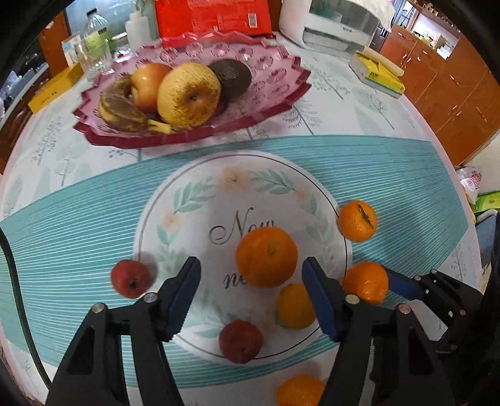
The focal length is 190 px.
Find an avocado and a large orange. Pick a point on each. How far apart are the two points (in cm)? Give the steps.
Avocado: pixel (233, 78), depth ≈ 17.7 cm
Large orange: pixel (266, 256), depth ≈ 12.7 cm
Offset in the image plane ≈ 18.2 cm
Depth offset = 17.7 - 12.7 = 5.0 cm
Distance = √(offset in the image plane² + depth offset²) = √(18.2² + 5.0²) = 18.9 cm
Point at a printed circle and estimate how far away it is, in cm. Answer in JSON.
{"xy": [200, 184], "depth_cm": 17.8}
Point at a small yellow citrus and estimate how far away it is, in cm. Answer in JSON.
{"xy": [294, 306], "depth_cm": 12.3}
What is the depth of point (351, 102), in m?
0.269
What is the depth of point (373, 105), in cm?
28.3
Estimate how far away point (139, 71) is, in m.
0.145
